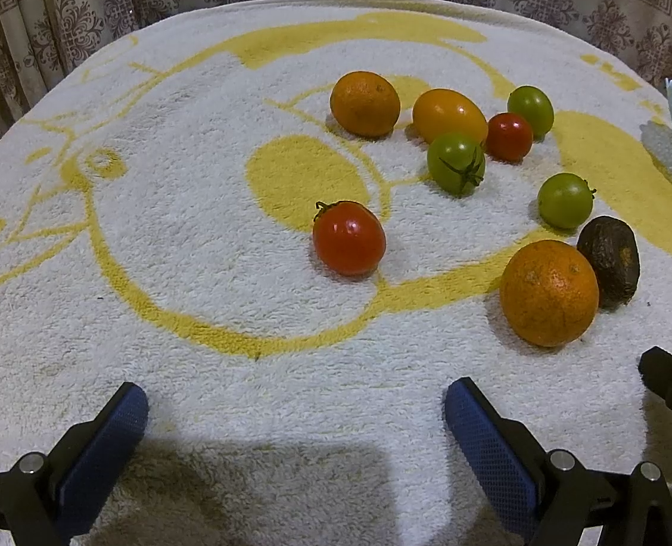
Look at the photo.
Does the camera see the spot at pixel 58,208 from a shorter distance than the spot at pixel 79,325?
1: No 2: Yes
1
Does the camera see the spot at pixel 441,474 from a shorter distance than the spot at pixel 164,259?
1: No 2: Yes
2
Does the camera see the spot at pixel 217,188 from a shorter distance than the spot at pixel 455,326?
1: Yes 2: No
2
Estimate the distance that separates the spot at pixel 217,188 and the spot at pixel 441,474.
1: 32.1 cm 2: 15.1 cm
2
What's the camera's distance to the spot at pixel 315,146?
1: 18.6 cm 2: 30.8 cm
1
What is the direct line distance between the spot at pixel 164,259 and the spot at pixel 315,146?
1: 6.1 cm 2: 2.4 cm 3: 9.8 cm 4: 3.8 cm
3
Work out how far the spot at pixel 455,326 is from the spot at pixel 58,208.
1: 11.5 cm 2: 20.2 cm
2
